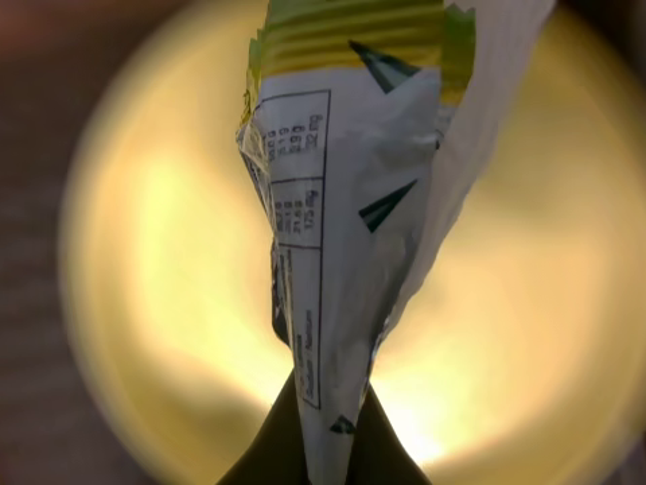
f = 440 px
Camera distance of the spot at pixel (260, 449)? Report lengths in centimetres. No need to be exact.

6

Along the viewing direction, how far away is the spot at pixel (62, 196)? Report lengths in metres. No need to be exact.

0.18

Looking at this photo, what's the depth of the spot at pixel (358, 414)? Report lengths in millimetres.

66

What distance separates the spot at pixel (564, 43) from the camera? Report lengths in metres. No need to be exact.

0.15

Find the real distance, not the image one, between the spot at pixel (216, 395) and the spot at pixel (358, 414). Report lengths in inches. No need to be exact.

5

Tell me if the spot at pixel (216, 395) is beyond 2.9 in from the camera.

yes

